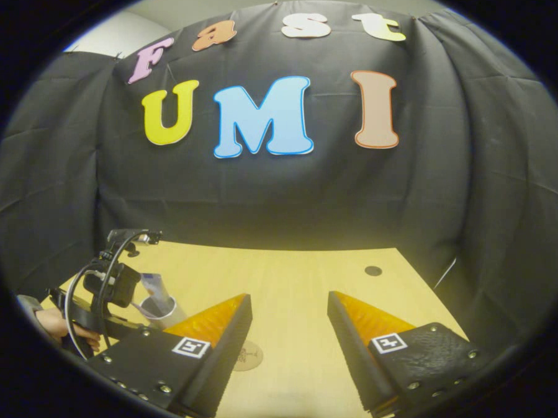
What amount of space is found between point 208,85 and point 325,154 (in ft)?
1.903

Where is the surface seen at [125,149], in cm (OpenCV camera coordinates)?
(-81.1, -35.5, 76.9)

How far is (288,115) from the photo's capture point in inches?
23.01

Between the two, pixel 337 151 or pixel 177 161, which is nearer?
pixel 337 151

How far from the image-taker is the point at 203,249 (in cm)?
69.6

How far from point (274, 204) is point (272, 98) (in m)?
0.423

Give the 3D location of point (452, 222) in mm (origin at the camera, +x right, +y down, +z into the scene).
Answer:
(640, 59, 530)

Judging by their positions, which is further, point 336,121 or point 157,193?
point 157,193

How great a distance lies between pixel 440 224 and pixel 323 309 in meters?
0.550

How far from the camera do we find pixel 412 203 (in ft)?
1.856

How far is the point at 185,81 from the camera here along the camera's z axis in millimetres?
639

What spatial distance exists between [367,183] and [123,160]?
3.743 feet

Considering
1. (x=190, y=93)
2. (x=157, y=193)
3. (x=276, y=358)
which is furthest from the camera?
(x=157, y=193)

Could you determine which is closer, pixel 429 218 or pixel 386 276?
pixel 386 276

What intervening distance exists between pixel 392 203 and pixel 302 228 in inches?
12.95

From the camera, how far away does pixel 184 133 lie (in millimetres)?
706

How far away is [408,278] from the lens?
44.9 centimetres

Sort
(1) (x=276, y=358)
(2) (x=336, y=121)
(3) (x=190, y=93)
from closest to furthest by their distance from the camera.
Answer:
1. (1) (x=276, y=358)
2. (2) (x=336, y=121)
3. (3) (x=190, y=93)

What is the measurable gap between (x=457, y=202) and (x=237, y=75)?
0.982 meters

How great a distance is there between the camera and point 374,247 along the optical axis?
653 millimetres

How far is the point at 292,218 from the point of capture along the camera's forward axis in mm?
687

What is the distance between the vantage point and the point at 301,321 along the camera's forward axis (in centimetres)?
34.5

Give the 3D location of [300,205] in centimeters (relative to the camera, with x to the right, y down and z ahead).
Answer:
(7.1, -1.3, 66.8)
